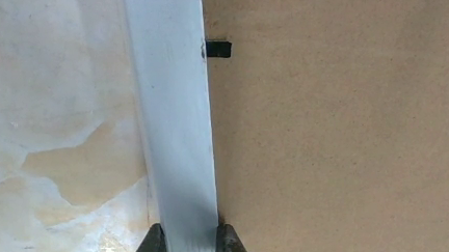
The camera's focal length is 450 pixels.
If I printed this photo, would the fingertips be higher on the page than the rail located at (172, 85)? no
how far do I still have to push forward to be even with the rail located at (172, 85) 25 mm
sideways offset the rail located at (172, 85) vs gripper left by 6 mm
